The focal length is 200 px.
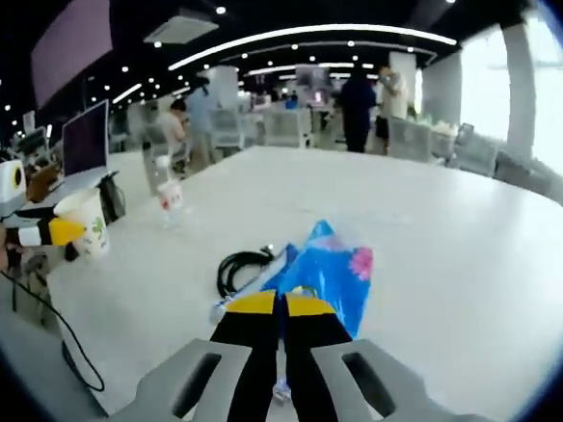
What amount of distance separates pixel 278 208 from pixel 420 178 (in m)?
0.57

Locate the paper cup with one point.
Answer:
[87,223]

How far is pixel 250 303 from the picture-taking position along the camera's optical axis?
0.302 feet

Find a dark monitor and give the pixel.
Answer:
(86, 138)

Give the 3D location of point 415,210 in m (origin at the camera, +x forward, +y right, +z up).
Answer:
(0.455, 0.354, -0.002)

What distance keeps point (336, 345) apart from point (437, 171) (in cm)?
96.0

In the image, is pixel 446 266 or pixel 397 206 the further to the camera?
pixel 397 206

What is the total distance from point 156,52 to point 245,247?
4.87 meters

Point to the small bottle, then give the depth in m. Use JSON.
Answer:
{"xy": [169, 197], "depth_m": 0.386}

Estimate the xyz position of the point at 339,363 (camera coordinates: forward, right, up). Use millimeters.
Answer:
(50, 18, -49)

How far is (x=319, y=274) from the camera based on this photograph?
0.14 m

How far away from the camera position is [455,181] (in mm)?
615

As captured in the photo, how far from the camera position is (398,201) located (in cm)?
50.1

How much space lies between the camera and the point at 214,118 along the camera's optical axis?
7.550 feet

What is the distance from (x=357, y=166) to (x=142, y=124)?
16.659 ft

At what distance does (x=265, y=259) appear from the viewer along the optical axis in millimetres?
338

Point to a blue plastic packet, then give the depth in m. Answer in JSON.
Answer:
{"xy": [328, 269], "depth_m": 0.147}

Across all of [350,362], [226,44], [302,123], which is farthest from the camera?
[226,44]

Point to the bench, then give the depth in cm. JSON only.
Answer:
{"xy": [430, 236], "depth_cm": 36.3}

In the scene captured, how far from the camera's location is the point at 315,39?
11.796 feet

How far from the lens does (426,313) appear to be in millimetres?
217

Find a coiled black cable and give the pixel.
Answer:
(241,266)

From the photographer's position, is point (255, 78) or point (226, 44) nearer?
point (255, 78)
